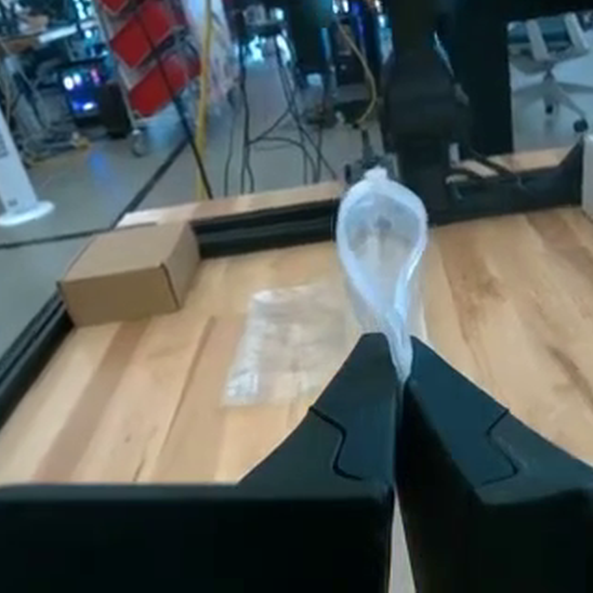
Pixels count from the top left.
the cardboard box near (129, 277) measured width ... 129 mm
